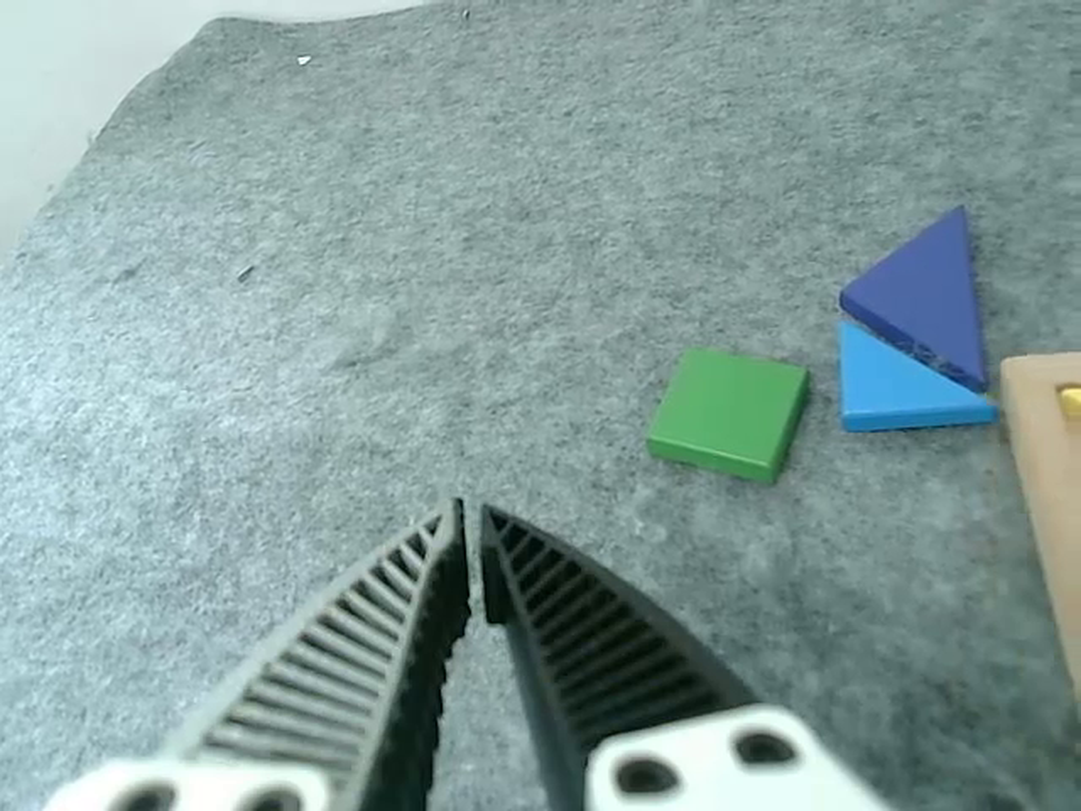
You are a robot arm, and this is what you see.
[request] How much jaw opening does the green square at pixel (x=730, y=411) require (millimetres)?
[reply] about 35mm
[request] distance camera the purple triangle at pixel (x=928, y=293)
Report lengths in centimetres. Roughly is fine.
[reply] about 22cm
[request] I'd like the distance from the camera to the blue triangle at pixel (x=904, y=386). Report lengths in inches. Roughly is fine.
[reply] about 8in
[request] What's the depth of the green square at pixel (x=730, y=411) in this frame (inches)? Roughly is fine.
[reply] about 8in
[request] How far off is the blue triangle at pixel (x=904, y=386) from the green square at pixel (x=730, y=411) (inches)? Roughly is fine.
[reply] about 2in
